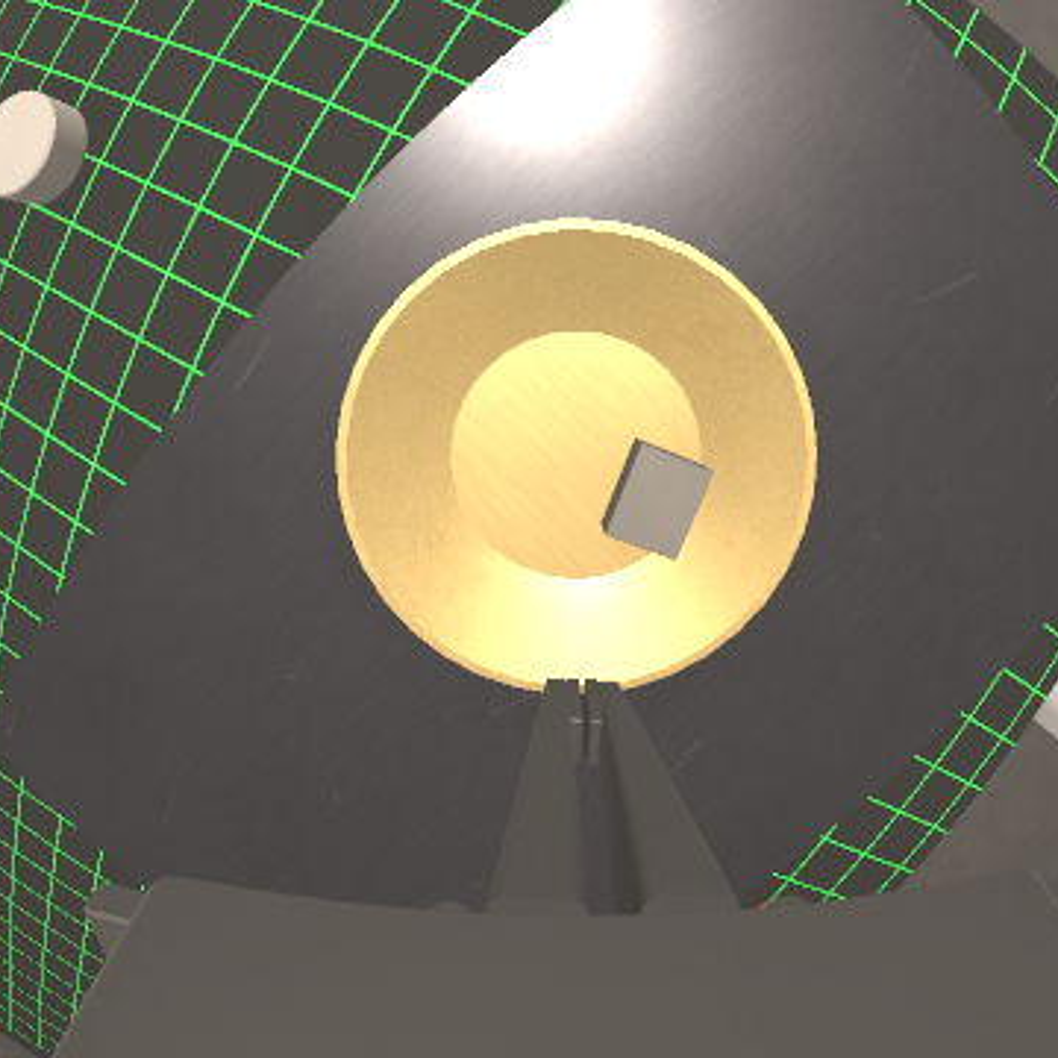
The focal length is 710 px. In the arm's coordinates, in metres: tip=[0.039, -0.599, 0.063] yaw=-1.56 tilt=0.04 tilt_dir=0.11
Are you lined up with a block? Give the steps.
Block: pixel (656, 498)
Spot straight below the gripper: (564, 554)
Offset right in the image: about 0.026 m
Offset up in the image: about 0.023 m
Image right, in the arm's axes = (cos(yaw), sin(yaw)) = (cos(-1.56), sin(-1.56)) = (0.011, -1.000)
Image up, in the arm's axes = (-sin(yaw), cos(yaw)) = (1.000, 0.011)
Move = offset right * image right + offset up * image up = 0.026 * (0.011, -1.000) + 0.023 * (1.000, 0.011) = (0.023, -0.026) m
New position = tip + move = (0.039, -0.599) + (0.023, -0.026) = (0.062, -0.625) m
Distance to move = sqrt(0.023^2 + (-0.026)^2) = 0.035 m
Lined up (within 0.02 m)? 0.035 >= 0.02, so no
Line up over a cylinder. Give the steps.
Cylinder: pixel (30, 148)
Spot straight below the gripper: (564, 554)
Offset right in the image: about -0.189 m
Offset up in the image: about 0.141 m
Image right, in the arm's axes = (cos(yaw), sin(yaw)) = (cos(-1.56), sin(-1.56)) = (0.011, -1.000)
Image up, in the arm's axes = (-sin(yaw), cos(yaw)) = (1.000, 0.011)
Move = offset right * image right + offset up * image up = -0.189 * (0.011, -1.000) + 0.141 * (1.000, 0.011) = (0.139, 0.191) m
New position = tip + move = (0.039, -0.599) + (0.139, 0.191) = (0.178, -0.408) m
Distance to move = sqrt(0.139^2 + 0.191^2) = 0.236 m
Lined up before the move (within 0.02 m)? 0.236 >= 0.02, so no
